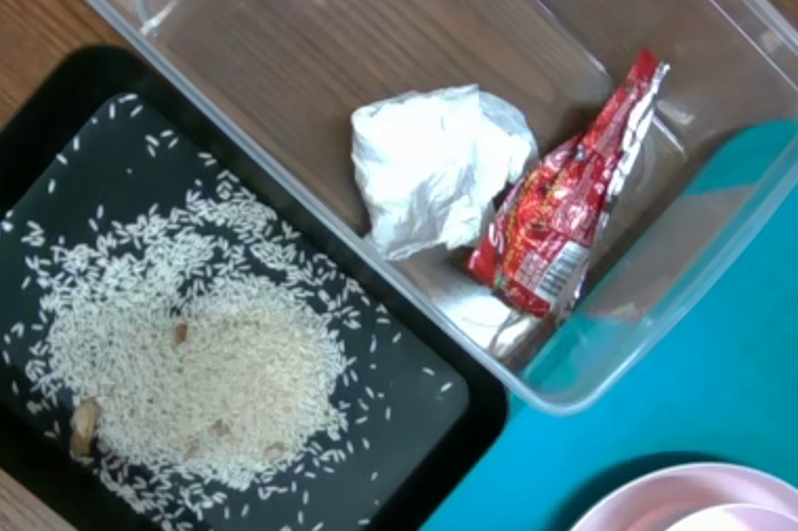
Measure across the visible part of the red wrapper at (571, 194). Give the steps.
Actual size ≈ 13.4 cm
Edge pixels: (509, 304), (651, 56)
Size in the image = √((651 - 509)² + (304 - 56)²) = 286 px
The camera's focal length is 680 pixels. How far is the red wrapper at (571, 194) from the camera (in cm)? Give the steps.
Distance = focal length · actual size / size in the image = 680 · 13.4 / 286 = 31.9 cm
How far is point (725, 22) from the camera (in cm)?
28.3
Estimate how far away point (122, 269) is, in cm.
35.2
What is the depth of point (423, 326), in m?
0.36
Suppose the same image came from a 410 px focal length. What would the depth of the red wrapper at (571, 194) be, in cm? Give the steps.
Distance = focal length · actual size / size in the image = 410 · 13.4 / 286 = 19.2 cm
